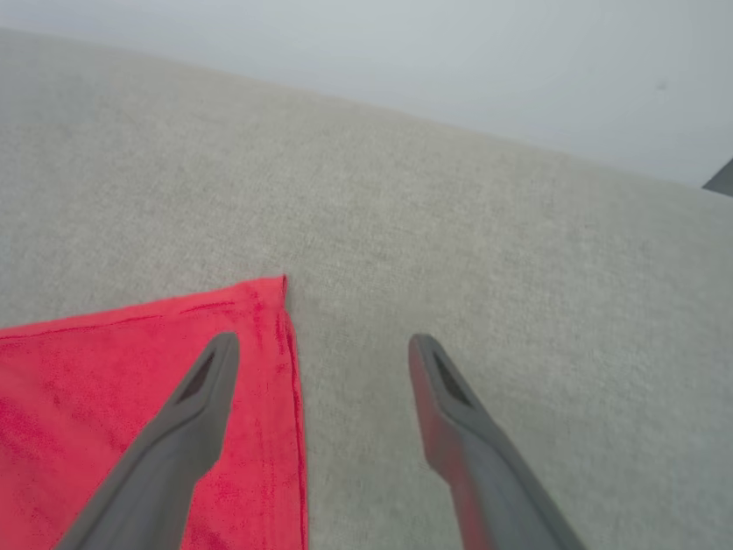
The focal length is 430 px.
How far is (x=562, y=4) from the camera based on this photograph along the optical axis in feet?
1.23

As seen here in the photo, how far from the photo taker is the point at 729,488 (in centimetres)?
21.9

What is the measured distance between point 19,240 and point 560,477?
0.34 meters

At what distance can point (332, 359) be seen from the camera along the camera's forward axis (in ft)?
0.75

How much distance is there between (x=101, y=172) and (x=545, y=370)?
0.998 feet

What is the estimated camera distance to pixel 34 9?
51.1 centimetres

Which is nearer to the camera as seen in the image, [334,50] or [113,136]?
[113,136]

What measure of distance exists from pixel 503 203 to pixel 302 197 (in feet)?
0.43

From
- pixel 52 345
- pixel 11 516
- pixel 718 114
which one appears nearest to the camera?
pixel 11 516

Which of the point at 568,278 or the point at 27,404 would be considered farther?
the point at 568,278

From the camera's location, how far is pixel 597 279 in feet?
0.88

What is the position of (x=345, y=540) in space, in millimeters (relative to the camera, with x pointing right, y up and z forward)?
(-10, -119, 194)

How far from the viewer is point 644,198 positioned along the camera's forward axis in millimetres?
306

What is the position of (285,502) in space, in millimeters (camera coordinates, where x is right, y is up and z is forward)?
(-37, -105, 197)

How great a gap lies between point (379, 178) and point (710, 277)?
20.6cm

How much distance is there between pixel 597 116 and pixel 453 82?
14.5 cm

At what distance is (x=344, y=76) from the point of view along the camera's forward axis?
48.5cm

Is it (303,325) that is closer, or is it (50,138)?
(303,325)

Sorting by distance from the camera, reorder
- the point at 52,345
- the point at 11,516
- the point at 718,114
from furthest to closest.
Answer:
the point at 718,114, the point at 52,345, the point at 11,516

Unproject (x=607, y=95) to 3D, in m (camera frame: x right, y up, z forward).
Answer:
(0.227, 0.170, 0.432)

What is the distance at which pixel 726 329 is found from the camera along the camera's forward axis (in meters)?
0.26

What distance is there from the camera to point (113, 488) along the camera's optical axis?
6.2 cm

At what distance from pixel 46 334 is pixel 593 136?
1.680 ft
